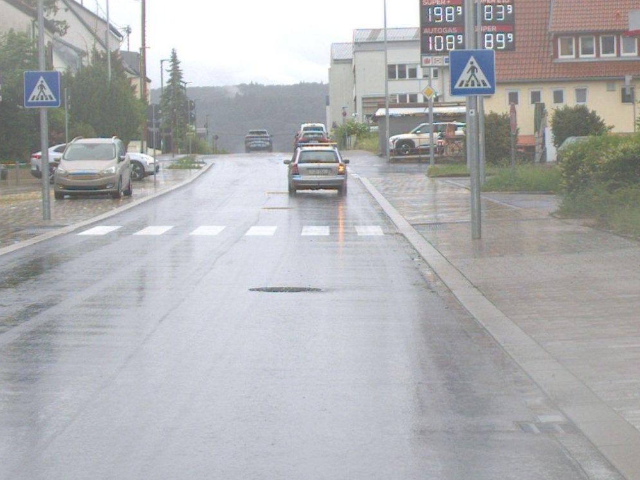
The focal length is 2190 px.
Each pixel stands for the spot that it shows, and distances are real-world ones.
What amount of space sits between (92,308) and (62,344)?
98 centimetres

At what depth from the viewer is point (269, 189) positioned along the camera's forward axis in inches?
1416

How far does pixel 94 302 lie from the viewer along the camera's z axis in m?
46.0

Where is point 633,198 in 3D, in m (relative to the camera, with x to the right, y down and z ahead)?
(5.45, -0.72, 38.01)

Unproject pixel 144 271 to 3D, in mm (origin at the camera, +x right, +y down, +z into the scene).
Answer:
(-3663, 662, 46065)

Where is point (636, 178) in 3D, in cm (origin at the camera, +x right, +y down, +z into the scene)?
(615, -119, 4245)

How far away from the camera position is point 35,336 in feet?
151

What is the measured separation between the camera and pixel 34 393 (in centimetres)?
4602

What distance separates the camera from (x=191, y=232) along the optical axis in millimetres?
46147

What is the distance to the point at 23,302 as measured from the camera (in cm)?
4587

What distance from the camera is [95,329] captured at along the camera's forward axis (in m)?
46.2

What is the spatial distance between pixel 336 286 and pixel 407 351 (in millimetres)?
1558

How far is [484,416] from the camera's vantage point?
36005mm

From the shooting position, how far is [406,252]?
35.8 metres
